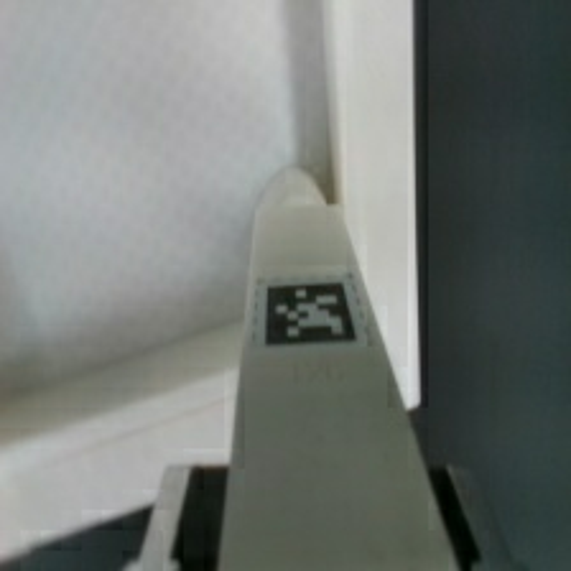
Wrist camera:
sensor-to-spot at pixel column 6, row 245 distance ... 169 mm.
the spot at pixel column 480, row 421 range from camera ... 209 mm.
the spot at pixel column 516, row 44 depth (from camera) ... 169 mm.
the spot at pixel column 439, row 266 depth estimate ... 189 mm.
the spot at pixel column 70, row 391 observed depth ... 169 mm.
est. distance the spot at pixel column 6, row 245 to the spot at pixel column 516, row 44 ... 219 mm.
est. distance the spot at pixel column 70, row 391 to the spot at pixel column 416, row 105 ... 161 mm.
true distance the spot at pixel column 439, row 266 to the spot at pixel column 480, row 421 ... 57 mm.
